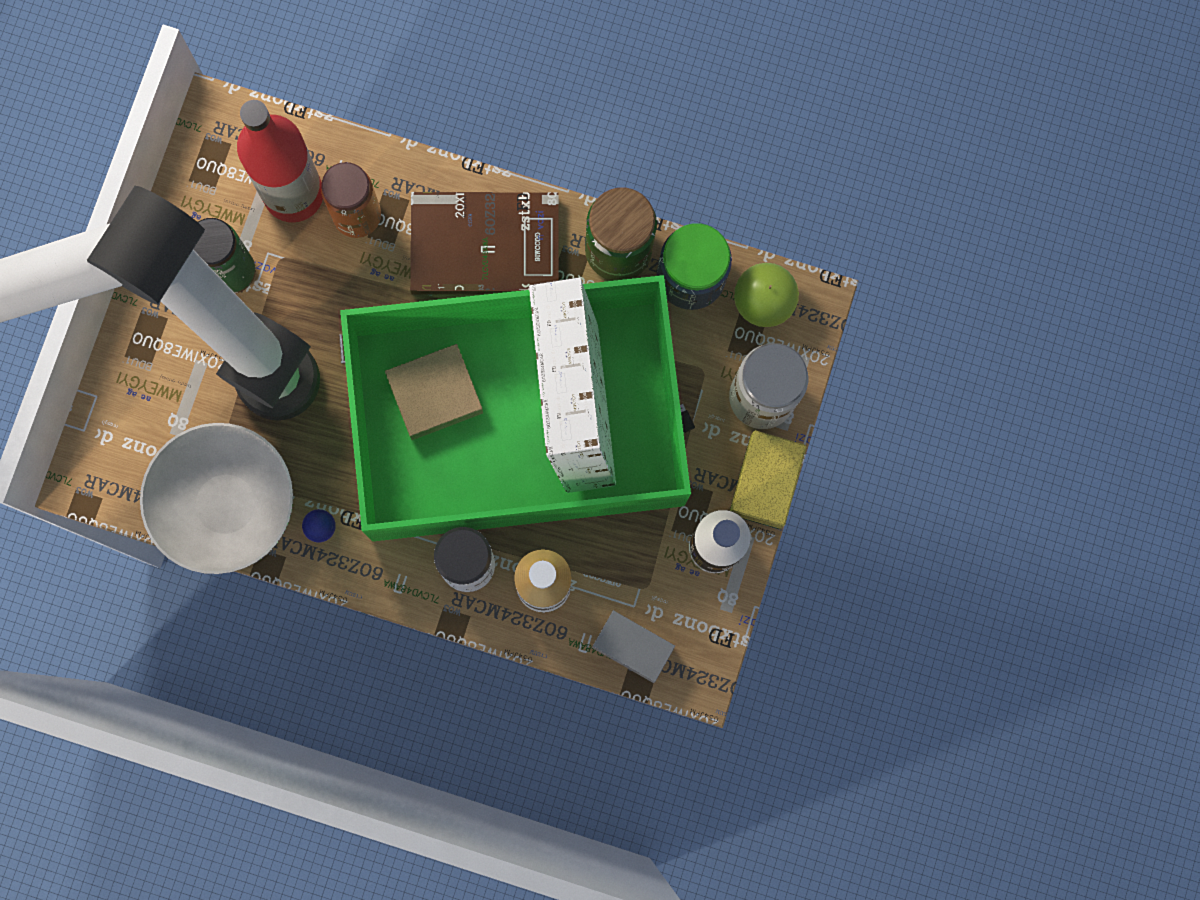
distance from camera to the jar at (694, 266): 7.2 feet.
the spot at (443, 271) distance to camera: 7.5 feet.
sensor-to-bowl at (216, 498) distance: 7.4 feet.
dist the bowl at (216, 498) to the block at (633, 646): 1.8 feet.
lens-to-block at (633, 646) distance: 7.2 feet.
